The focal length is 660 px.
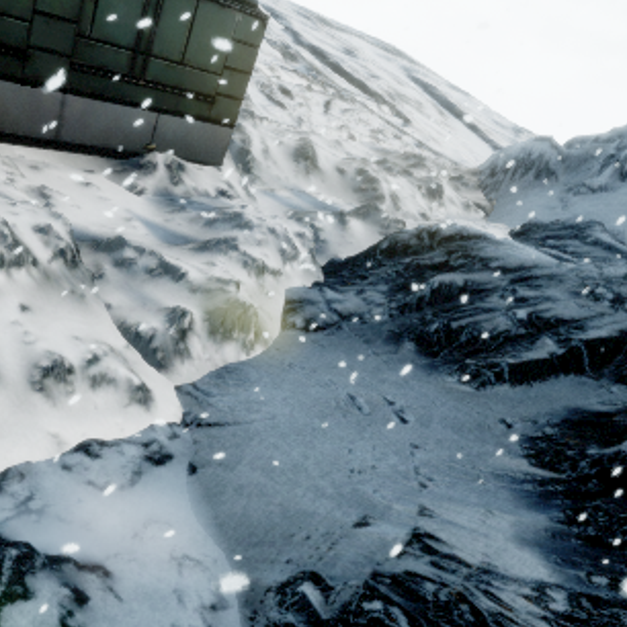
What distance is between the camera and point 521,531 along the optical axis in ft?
19.2

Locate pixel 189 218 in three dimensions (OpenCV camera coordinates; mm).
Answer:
(-1959, -1425, 10225)

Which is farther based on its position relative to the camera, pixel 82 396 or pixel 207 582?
pixel 82 396

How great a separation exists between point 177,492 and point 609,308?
7.01 m

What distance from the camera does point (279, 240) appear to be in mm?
10299

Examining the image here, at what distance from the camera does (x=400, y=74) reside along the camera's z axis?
151ft

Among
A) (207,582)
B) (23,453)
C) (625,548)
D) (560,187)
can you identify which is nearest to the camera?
(207,582)

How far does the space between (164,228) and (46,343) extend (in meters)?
4.12

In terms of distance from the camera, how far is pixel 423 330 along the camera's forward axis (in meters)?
9.22

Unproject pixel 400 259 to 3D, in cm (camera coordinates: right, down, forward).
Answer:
(136, -83, 1170)

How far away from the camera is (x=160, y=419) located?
643 cm

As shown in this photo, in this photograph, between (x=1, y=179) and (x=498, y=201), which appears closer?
(x=1, y=179)

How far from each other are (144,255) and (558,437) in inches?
203

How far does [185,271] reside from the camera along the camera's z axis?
8.13 metres

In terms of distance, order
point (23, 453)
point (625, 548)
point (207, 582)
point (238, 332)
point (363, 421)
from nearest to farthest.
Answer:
1. point (207, 582)
2. point (23, 453)
3. point (625, 548)
4. point (363, 421)
5. point (238, 332)

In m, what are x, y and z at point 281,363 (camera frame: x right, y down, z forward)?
(-0.43, 0.65, 8.16)

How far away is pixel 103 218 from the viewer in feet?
30.5

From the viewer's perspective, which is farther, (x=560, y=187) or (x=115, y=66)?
(x=560, y=187)

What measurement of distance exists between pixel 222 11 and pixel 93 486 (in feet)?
28.4

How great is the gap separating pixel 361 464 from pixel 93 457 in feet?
8.61

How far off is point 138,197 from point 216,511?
6.48 m

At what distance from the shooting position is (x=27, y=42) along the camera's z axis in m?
8.99

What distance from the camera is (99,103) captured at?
33.6ft
